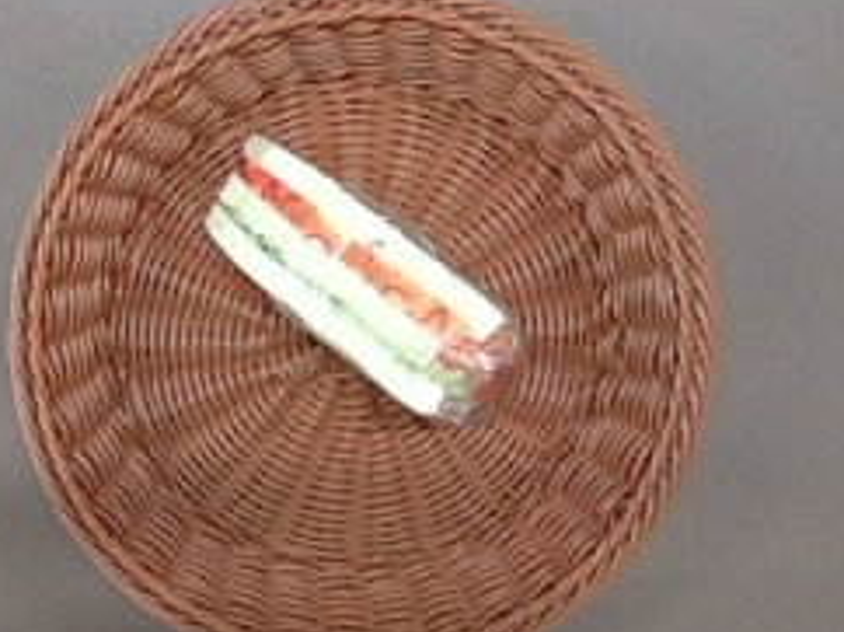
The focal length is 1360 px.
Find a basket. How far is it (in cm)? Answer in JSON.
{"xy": [113, 469], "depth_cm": 60.2}
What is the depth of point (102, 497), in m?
0.592
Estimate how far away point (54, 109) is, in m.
0.597
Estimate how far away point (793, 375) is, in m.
0.619
